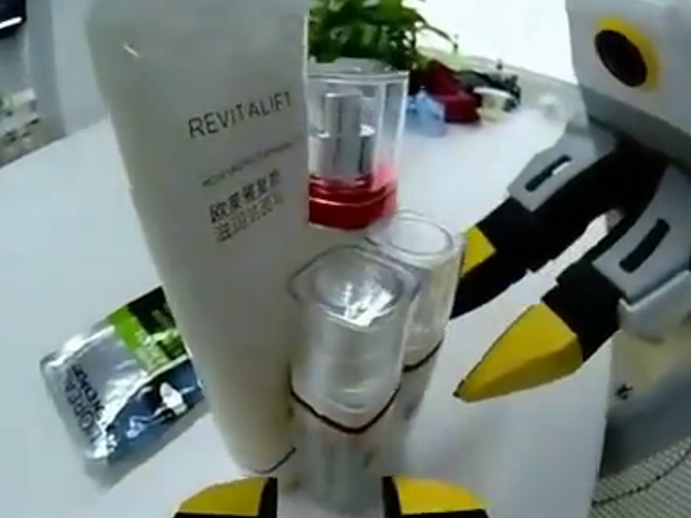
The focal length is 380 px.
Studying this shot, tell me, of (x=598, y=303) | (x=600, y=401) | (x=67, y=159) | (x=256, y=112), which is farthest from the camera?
(x=67, y=159)

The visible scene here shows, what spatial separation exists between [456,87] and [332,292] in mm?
893

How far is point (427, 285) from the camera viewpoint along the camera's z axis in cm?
10.8

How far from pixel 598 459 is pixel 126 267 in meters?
0.39

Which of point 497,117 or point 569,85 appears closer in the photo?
point 497,117

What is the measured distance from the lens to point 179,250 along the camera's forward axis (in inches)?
2.84

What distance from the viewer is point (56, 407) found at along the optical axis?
173 mm

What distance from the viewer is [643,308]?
0.10 meters

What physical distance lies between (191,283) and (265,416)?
0.06m

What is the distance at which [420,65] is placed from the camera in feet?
2.72

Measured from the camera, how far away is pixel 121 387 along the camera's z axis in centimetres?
19.0

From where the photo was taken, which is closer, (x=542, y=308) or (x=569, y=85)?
(x=542, y=308)

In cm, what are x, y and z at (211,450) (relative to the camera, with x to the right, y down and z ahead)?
(-6.8, 9.7, 16.8)

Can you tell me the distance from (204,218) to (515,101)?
1.51m

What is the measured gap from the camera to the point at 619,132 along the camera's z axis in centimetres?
12.5

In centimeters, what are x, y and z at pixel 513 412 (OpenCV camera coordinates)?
(10.3, 8.8, 19.9)

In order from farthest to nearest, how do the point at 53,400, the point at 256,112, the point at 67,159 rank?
1. the point at 67,159
2. the point at 53,400
3. the point at 256,112

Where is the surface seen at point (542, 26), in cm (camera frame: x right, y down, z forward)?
(105.3, -127.9, 155.7)

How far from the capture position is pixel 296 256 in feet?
0.32

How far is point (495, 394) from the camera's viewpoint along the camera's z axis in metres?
0.12

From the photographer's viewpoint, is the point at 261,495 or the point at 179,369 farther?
the point at 179,369

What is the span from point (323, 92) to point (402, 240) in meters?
0.05

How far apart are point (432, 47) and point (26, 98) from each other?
4.46 m
